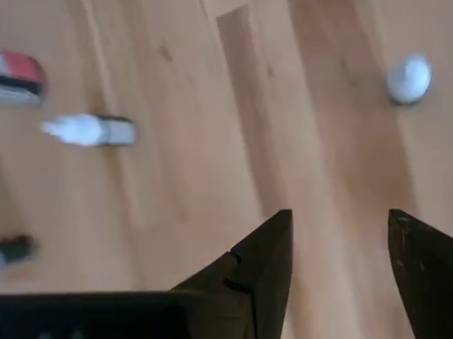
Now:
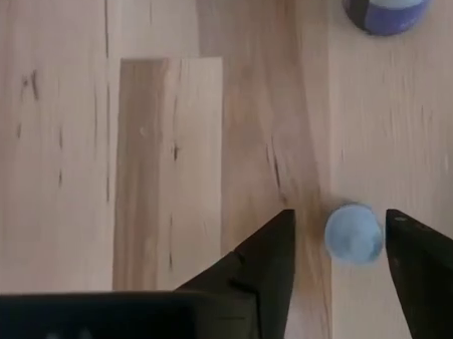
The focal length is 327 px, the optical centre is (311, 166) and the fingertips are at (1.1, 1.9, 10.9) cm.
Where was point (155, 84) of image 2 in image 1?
[242, 26]
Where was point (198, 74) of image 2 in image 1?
[271, 10]
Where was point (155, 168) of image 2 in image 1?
[259, 88]
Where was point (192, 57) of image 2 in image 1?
out of view
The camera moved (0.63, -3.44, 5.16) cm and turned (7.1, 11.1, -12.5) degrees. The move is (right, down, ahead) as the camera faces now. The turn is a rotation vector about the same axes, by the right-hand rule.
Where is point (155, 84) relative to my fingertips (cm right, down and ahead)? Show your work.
Match in image 1: (242, 26)
Lens distortion: small
Without the rotation = (242, 26) rotated by (-7.1, -11.1, 12.5) degrees = (206, 47)
Disparity in x = 206 − 155 = 51 px
Pixels from centre = 206 − 311 = -105 px
Depth = (focal length × move right − pixels from centre × move ahead) ÷ disparity = (327 × 0.63 − (-105) × 5.16) ÷ 51 = (206.01 − (-541.8)) ÷ 51 = 747.81 ÷ 51 = 14.7 cm
Right of the camera = (x − centre x) × depth ÷ focal length = (155 − 311) × 14.7 ÷ 327 = -7.0 cm
Down from the camera = (y − centre y) × depth ÷ focal length = (84 − 166) × 14.7 ÷ 327 = -3.7 cm
Offset = (right, down, depth) − fingertips = (-7.0, -3.7, 14.7) − (1.1, 1.9, 10.9) = (-8.1, -5.6, 3.8) cm
Would closing now pinch that exact spot? no
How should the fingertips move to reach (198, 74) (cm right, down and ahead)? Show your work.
Match in image 1: (271, 10)
Lens distortion: small
Without the rotation = (271, 10) rotated by (-7.1, -11.1, 12.5) degrees = (239, 41)
Disparity in x = 239 − 198 = 41 px
Pixels from centre = 239 − 311 = -72 px
Depth = (focal length × move right − pixels from centre × move ahead) ÷ disparity = (327 × 0.63 − (-72) × 5.16) ÷ 41 = (206.01 − (-371.52)) ÷ 41 = 577.53 ÷ 41 = 14.1 cm
Right of the camera = (x − centre x) × depth ÷ focal length = (198 − 311) × 14.1 ÷ 327 = -4.9 cm
Down from the camera = (y − centre y) × depth ÷ focal length = (74 − 166) × 14.1 ÷ 327 = -4.0 cm
Offset = (right, down, depth) − fingertips = (-4.9, -4.0, 14.1) − (1.1, 1.9, 10.9) = (-6.0, -5.9, 3.2) cm
Would closing now pinch that exact spot? no
